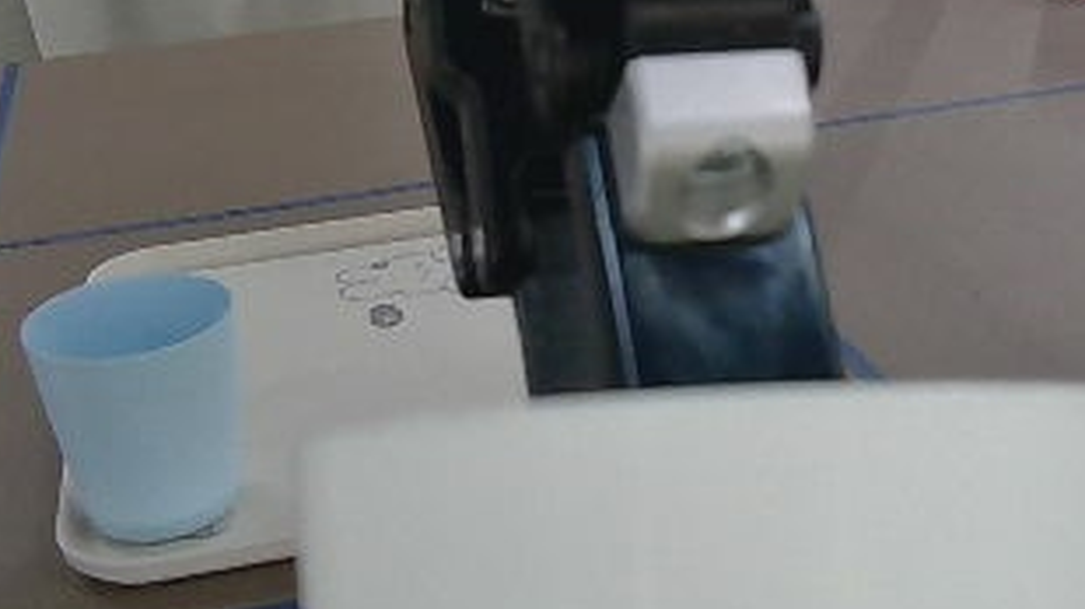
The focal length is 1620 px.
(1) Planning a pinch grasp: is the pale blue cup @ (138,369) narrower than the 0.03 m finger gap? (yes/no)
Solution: No
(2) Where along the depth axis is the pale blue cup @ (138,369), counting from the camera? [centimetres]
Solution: Maybe 57.0 cm.
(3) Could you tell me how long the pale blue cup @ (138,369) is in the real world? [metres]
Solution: Around 0.104 m long.
